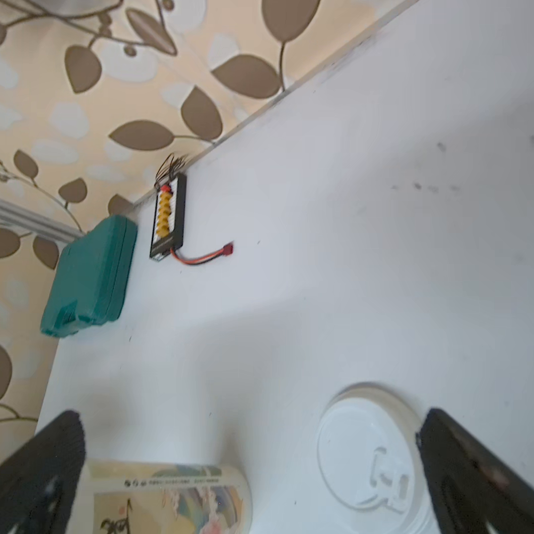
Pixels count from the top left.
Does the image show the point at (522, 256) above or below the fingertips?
above
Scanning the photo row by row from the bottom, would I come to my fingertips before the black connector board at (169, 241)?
yes
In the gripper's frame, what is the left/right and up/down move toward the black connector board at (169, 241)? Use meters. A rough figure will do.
left: 0.12 metres / down: 0.15 metres
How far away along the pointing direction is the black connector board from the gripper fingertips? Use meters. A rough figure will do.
around 0.41 metres
